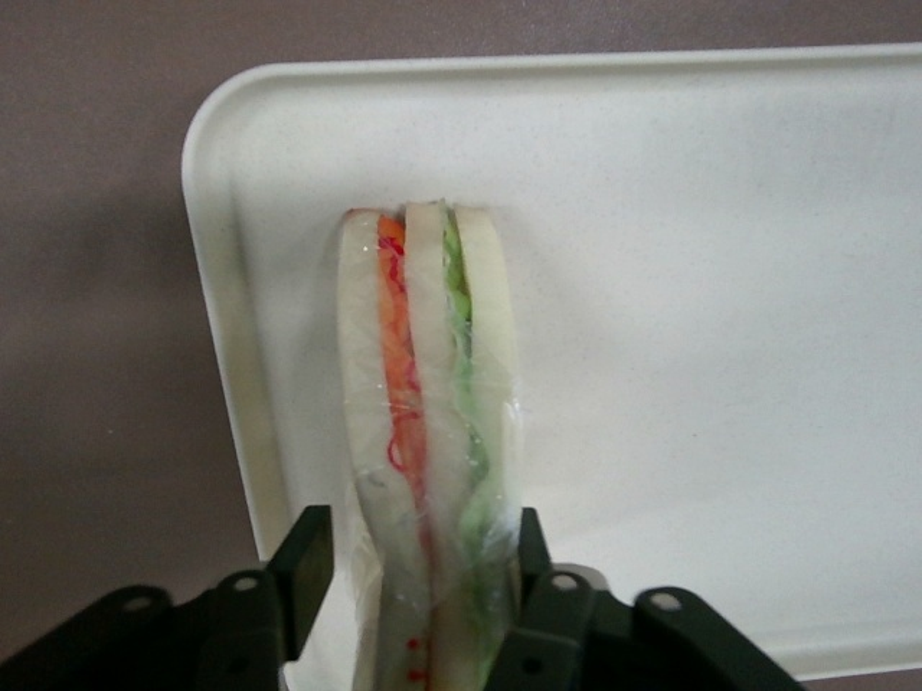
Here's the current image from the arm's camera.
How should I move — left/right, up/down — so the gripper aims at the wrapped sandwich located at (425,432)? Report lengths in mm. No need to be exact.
In the wrist camera view, aligning the jaws with the wrapped sandwich located at (425,432) takes a move of 2 millimeters to the right and 37 millimeters up.
